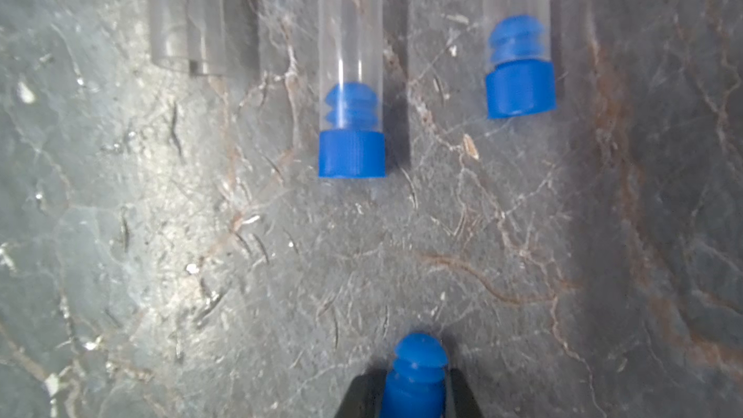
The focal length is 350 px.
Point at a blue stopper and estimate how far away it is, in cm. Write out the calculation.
Pixel: (413, 390)
Edges: (385, 382), (444, 393)
Apparent size = sqrt((444 - 385)^2 + (393 - 382)^2) = 60 px
Real size: about 1.5 cm
Depth = focal length * real size / apparent size = 350 * 1.5 / 60 = 8.8 cm
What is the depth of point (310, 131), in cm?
9.2
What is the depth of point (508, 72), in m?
0.080
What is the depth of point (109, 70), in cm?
8.9
